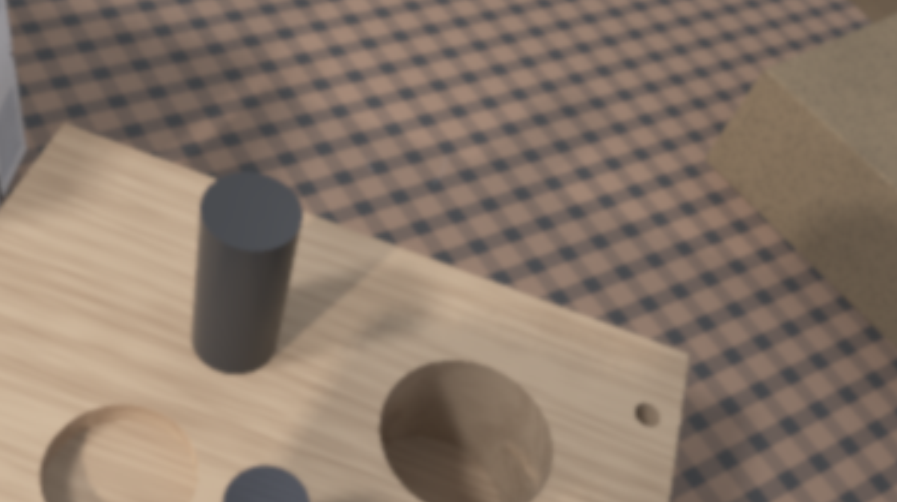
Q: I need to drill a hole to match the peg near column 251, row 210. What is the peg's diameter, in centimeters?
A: 2.2
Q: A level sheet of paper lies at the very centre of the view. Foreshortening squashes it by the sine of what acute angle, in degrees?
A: 48
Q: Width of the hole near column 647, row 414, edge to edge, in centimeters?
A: 0.8
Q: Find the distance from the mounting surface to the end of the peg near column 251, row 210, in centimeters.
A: 5.1
